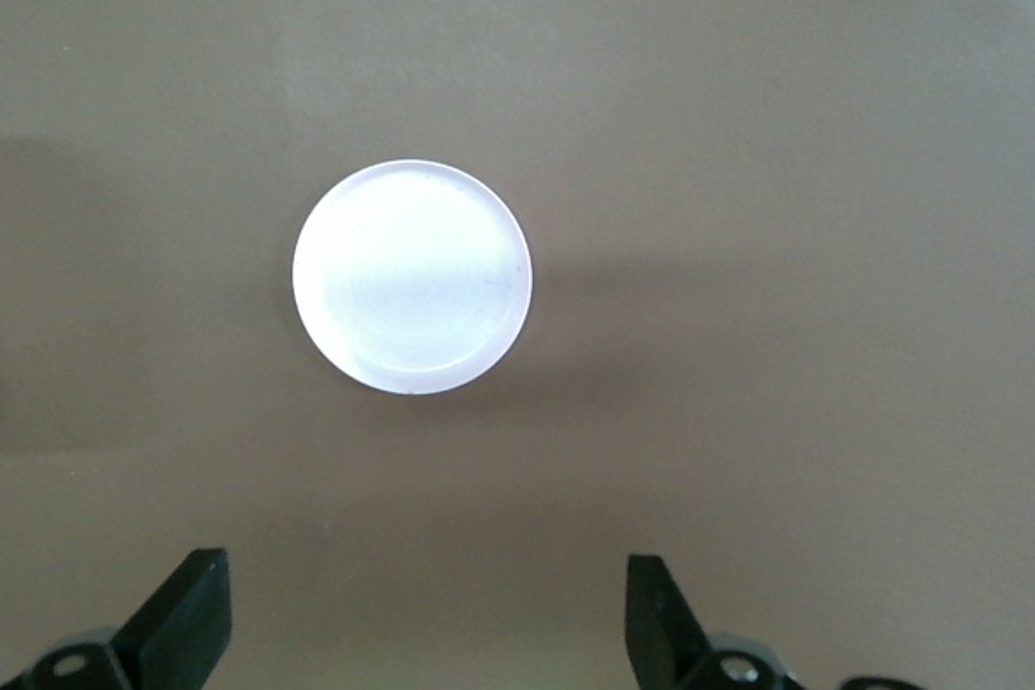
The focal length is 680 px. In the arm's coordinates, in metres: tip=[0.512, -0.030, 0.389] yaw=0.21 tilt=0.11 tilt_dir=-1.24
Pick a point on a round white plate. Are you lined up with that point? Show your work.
Round white plate: at (410, 268)
Going straight down, the gripper lands at: (454, 290)
Gap right in the image ≈ -0.034 m
Gap up in the image ≈ 0.018 m
Image right, in the arm's axes = (cos(yaw), sin(yaw)) = (cos(0.21), sin(0.21)) = (0.978, 0.208)
Image up, in the arm's axes = (-sin(yaw), cos(yaw)) = (-0.208, 0.978)
Move = gap right × image right + gap up × image up = -0.034 × (0.978, 0.208) + 0.018 × (-0.208, 0.978) = (-0.037, 0.011) m
Target = tip + move = (0.512, -0.030) + (-0.037, 0.011) = (0.475, -0.019) m
Distance to move = √((-0.037)² + 0.011²) = 0.039 m
Lined up (within 0.02 m)? 0.039 ≥ 0.02, so no
